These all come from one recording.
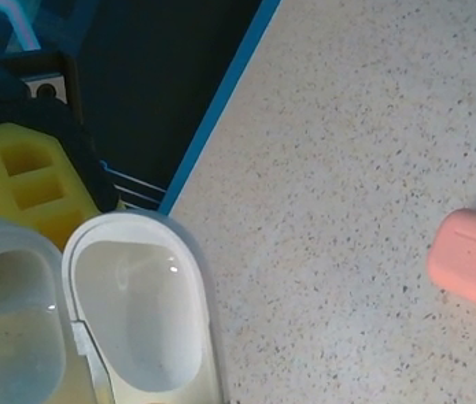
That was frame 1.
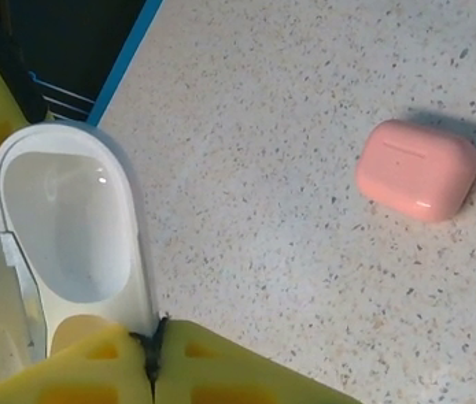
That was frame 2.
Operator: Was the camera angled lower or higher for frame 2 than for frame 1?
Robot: Lower
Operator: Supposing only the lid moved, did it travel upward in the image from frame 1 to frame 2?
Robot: Yes
